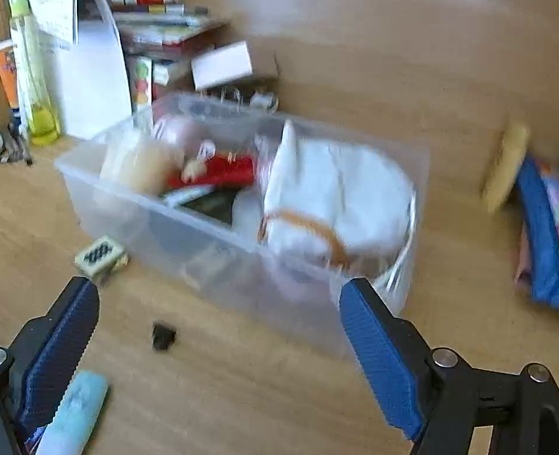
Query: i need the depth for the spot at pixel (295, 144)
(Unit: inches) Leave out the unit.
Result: 9.6
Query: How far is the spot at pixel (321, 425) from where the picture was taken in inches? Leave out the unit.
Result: 7.5
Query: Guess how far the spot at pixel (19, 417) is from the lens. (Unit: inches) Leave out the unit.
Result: 2.0
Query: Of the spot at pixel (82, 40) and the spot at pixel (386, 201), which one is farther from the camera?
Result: spot at pixel (82, 40)
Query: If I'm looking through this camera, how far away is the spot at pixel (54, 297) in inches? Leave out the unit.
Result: 9.1
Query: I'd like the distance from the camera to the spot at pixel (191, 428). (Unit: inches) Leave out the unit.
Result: 7.1
